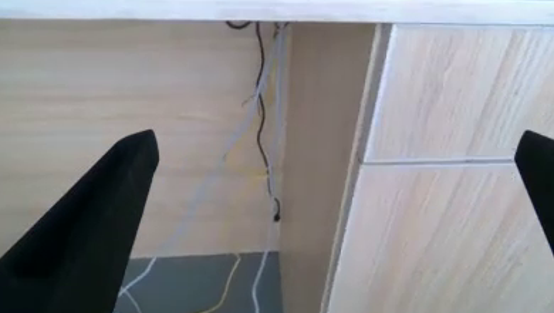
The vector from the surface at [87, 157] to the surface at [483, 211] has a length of 77.7 centimetres.
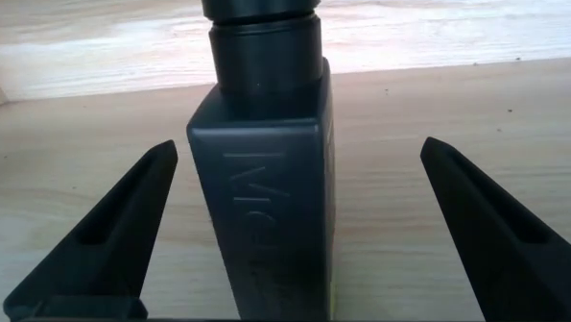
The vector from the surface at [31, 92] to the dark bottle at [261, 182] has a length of 53.7 centimetres.
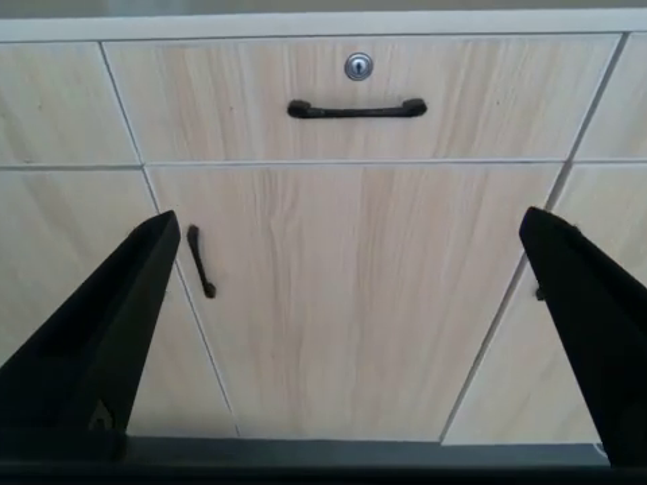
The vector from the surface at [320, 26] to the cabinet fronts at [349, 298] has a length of 41.6 centimetres.
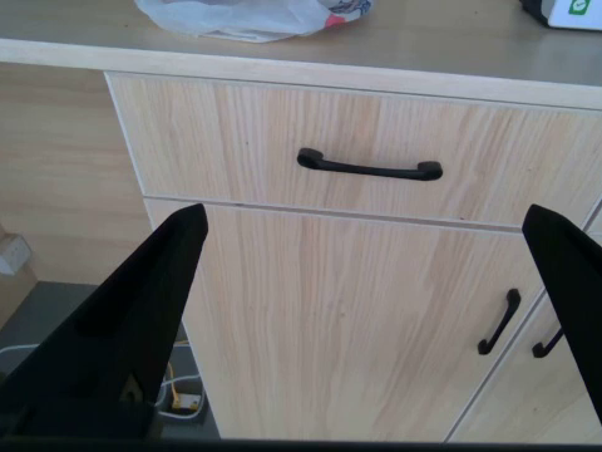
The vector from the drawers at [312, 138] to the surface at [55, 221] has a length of 103.6 centimetres.
